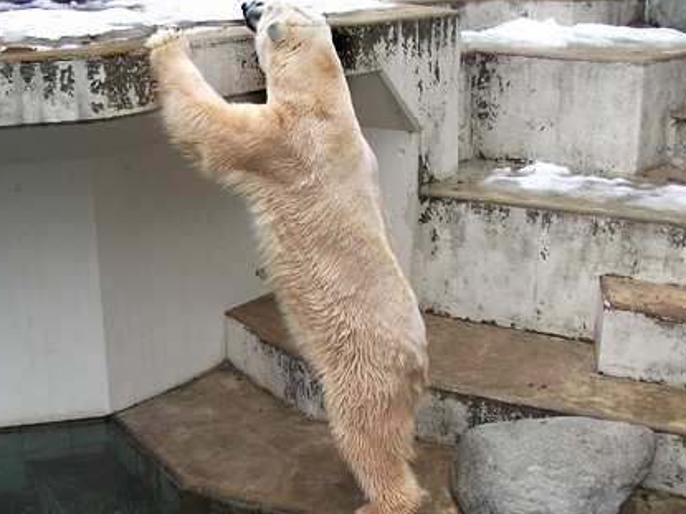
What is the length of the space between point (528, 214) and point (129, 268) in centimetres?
188

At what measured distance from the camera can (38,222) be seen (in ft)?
15.8

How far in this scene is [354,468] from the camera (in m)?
4.02

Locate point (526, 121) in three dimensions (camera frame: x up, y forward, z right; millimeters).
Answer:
(717, 5871, 975)

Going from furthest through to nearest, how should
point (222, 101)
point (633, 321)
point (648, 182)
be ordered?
point (648, 182)
point (633, 321)
point (222, 101)

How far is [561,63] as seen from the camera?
5.68 meters

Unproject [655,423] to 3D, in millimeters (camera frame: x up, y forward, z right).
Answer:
(-663, 4297, 1237)

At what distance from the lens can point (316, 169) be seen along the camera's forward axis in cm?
384

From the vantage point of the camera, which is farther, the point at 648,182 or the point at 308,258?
the point at 648,182

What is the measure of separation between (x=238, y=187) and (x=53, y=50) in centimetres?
79

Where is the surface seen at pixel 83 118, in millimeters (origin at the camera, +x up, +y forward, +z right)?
(478, 3763, -898)

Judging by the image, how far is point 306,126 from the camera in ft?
12.6

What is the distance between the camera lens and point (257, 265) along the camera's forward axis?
561cm

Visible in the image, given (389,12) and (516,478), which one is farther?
(389,12)

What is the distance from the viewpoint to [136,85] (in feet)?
12.5

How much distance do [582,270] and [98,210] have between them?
2227mm

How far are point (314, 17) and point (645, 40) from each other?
3.15m

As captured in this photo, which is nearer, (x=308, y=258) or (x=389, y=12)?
(x=308, y=258)

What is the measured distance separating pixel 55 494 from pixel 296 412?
3.79 feet

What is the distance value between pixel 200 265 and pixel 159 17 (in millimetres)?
1204

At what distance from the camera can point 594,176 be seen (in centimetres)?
568

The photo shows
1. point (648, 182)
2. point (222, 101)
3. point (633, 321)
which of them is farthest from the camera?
point (648, 182)

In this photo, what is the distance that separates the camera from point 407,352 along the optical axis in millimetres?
3936
